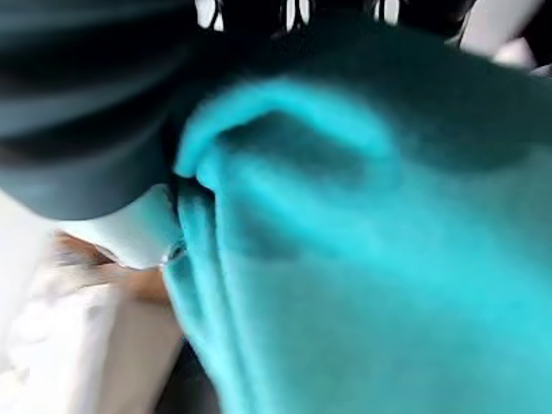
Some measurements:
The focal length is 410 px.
So how far away from us is the gathered fabric at (x=451, y=290) in this picture? A rough figure will do. That's 0.07 m.
Checking: how far is the gathered fabric at (x=451, y=290) from pixel (x=497, y=73)? A rough figure will do. About 0.04 m apart.
Depth to pixel (x=276, y=299), please. A rough figure will do. Close to 0.07 m.
